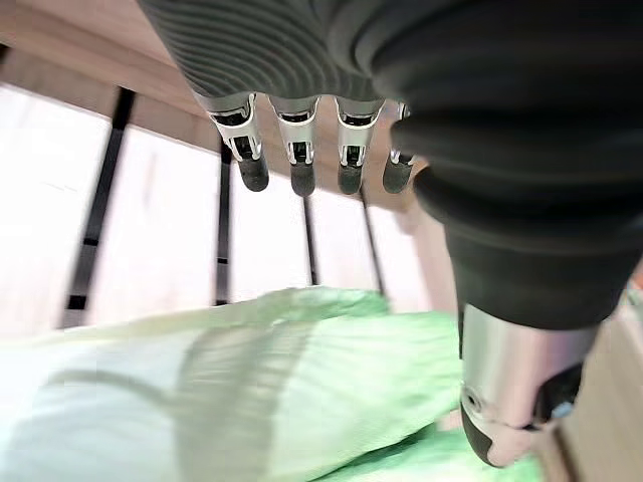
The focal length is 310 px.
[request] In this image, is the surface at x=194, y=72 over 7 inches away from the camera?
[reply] no
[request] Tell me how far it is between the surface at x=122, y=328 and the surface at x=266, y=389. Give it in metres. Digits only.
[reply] 0.085
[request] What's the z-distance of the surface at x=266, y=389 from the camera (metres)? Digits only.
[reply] 0.167
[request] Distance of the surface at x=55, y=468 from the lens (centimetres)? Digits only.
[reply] 13.7
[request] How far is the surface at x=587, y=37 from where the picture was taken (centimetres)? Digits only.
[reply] 3.7
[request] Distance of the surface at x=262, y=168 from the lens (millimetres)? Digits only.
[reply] 164
